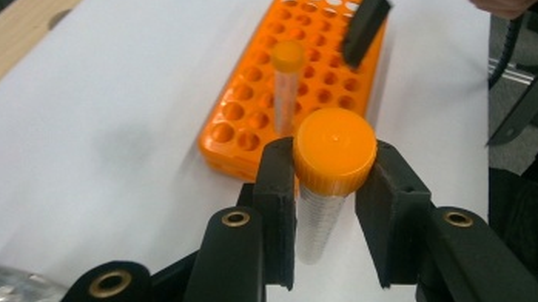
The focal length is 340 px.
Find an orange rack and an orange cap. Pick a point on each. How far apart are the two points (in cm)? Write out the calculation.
Orange rack: pixel (309, 16), depth ≈ 35.5 cm
Orange cap: pixel (335, 144), depth ≈ 8.6 cm
Offset across the image ≈ 13.5 cm
Depth offset = 35.5 - 8.6 = 26.9 cm
Straight-line distance = √(offset across the image² + depth offset²) = √(13.5² + 26.9²) = 30.1 cm
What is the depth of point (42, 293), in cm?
18.6
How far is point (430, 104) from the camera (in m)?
0.368
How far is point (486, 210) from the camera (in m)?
0.313
